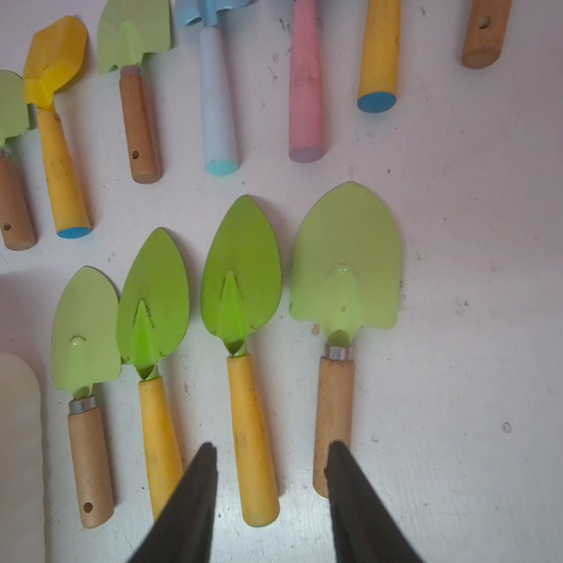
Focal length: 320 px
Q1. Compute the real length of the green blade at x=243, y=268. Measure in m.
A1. 0.113 m.

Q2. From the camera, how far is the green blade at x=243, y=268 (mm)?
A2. 220 mm.

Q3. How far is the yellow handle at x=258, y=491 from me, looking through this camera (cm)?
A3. About 20.5 cm.

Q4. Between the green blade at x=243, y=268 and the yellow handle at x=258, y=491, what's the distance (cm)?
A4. The distance is about 13.7 cm.

